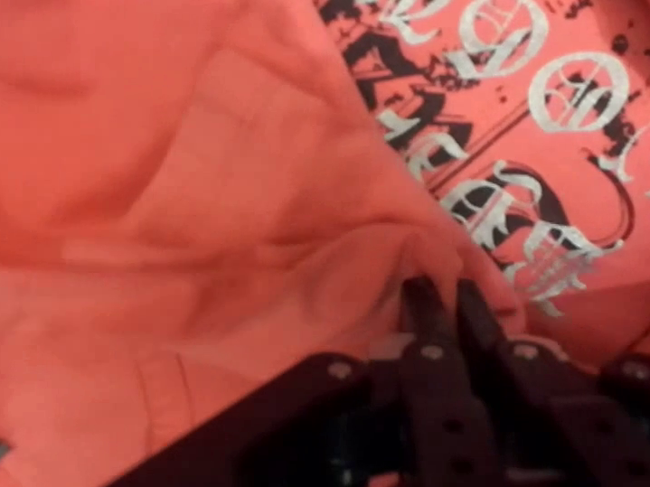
For pixel (73, 257) and pixel (438, 446), which is farther from the camera? Pixel (73, 257)
How far away from the viewer does pixel (344, 306) sit? 185 millimetres
What is the depth value of pixel (585, 273)? 189 millimetres
Looking at this photo, what's the depth of pixel (181, 248)? 189 millimetres
